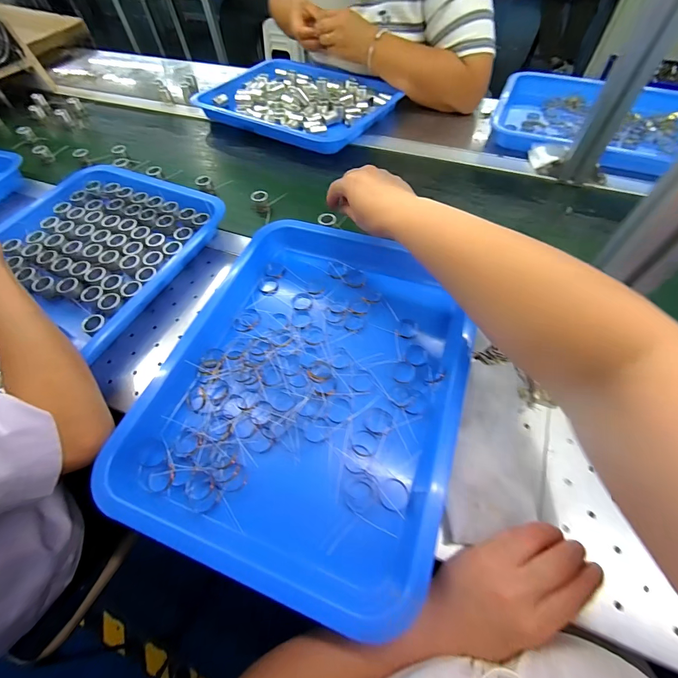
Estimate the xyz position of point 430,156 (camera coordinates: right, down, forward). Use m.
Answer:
(0.167, -0.333, 0.596)

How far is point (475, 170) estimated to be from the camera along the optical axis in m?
0.585

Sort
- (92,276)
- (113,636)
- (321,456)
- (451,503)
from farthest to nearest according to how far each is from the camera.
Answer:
(113,636) → (92,276) → (321,456) → (451,503)

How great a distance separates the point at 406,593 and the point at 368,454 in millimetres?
107

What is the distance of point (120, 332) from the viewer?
39.3 centimetres

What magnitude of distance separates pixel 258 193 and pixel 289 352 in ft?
0.976

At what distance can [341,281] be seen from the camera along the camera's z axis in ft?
1.393

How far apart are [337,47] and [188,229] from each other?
49.1 cm

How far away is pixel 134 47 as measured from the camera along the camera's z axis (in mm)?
1909

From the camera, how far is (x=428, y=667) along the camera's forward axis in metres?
0.224

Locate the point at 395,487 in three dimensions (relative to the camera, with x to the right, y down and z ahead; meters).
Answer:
(0.051, 0.135, 0.295)

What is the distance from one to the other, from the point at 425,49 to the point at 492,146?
22.4 centimetres

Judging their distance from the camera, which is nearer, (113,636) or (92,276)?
(92,276)

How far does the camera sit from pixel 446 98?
0.655 metres

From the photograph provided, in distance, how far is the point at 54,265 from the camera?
437 mm

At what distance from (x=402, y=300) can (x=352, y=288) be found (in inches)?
2.56

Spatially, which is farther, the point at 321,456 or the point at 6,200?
the point at 6,200

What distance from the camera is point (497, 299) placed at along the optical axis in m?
0.250

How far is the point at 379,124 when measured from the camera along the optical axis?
66.9 centimetres

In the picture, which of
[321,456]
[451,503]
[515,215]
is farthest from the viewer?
[515,215]

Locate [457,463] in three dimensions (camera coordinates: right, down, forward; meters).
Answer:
(0.108, 0.113, 0.298)

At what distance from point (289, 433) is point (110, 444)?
0.533 ft
